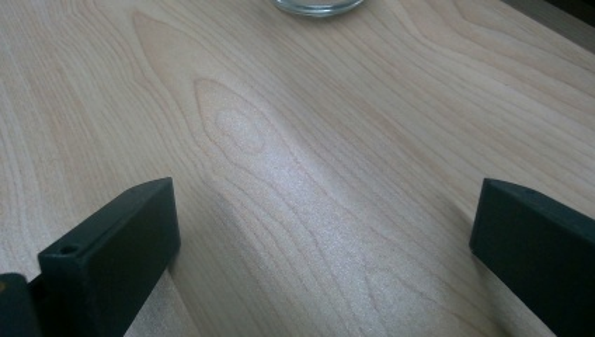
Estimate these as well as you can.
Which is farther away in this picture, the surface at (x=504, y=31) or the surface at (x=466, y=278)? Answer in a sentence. The surface at (x=504, y=31) is the more distant one.
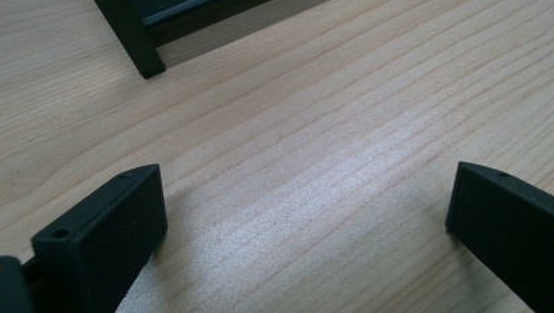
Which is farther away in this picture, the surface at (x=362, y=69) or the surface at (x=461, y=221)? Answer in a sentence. The surface at (x=362, y=69) is the more distant one.
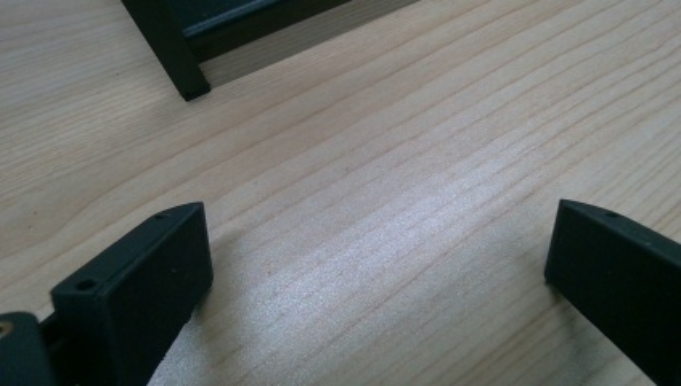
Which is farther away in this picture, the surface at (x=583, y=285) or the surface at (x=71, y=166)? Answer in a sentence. The surface at (x=71, y=166) is the more distant one.
